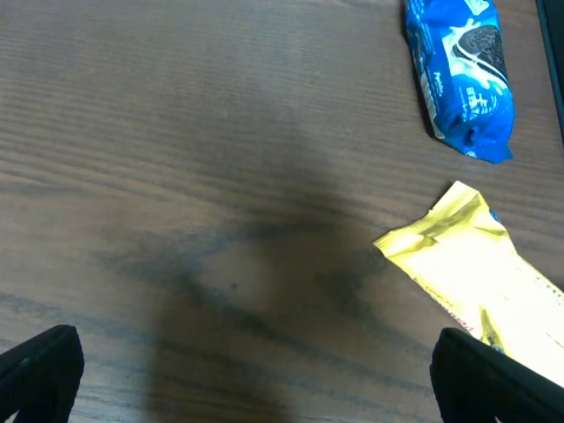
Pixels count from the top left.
Question: Imagine wiping the image blank with a sideways stroke beginning at the right border. Does the yellow packet @ (552, 329) vanish ahead of the centre point?
a) no b) yes
Answer: b) yes

Question: Suppose you stand behind the camera facing the same way. Which shoulder, right or left, is the blue Oreo pack @ (454, 25) farther from?
a) left b) right
Answer: a) left

